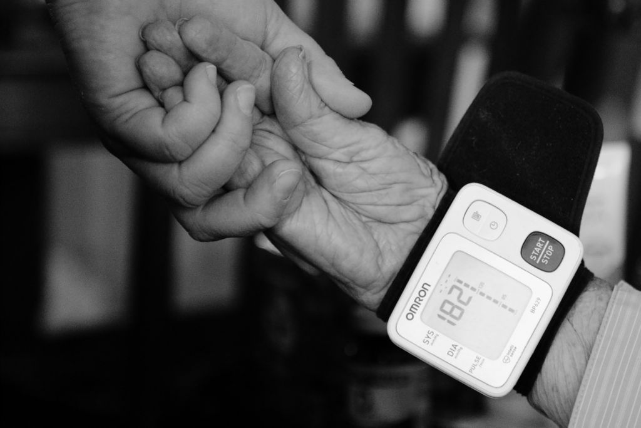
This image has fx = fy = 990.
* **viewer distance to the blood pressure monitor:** 18 inches.
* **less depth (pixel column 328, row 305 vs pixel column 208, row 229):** Pixel column 208, row 229.
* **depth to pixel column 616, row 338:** 17 inches.
